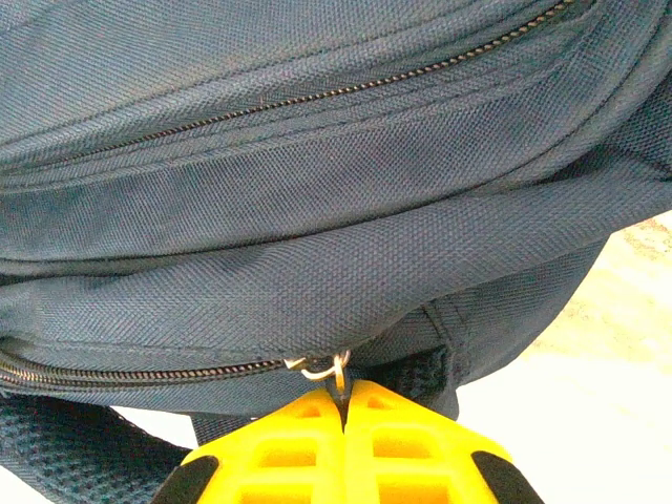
1. Q: distance between the surface at (167, 190) and the closed zipper at (138, 374)? No need to be exact. Spell it out.
two inches
2. Verify: the closed zipper at (138, 374) has smaller depth from the camera than the surface at (579, 385). Yes or no?
yes
3. need distance the backpack at (316, 210) to the surface at (439, 273)
No need to be exact. Spell it out.
one inch
4. Quick check: how far is the surface at (350, 403) from the surface at (579, 385)? No need to be exact. Spell it out.
five inches
5. Guess how far the backpack at (316, 210) is from the lens. No need to be exact. Spell it out.
three inches
